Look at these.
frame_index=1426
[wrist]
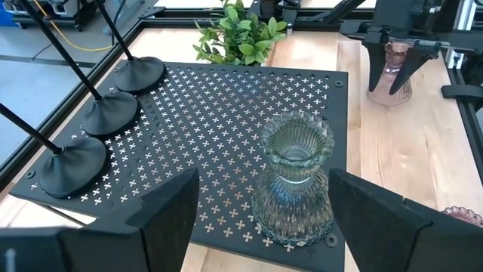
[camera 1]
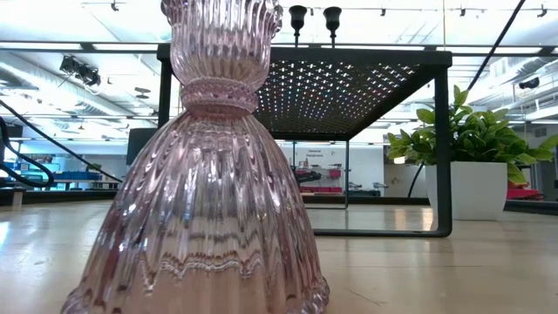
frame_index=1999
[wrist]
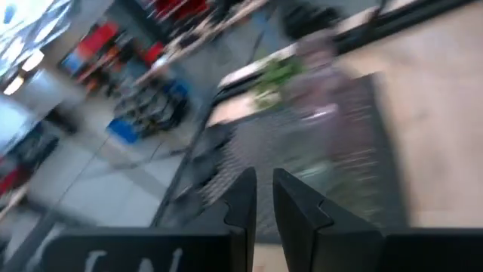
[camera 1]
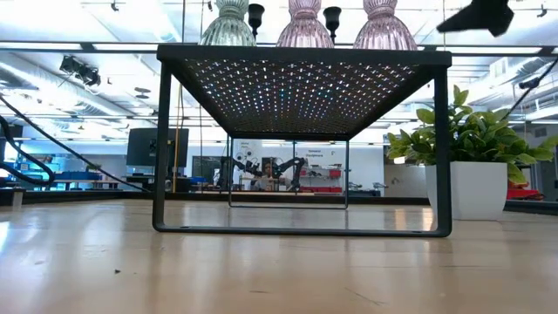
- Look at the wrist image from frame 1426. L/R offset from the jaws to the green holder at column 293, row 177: 1.9 centimetres to the right
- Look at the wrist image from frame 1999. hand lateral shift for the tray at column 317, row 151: 7.4 centimetres to the right
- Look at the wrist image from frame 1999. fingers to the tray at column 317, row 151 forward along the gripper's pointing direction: 16.2 centimetres
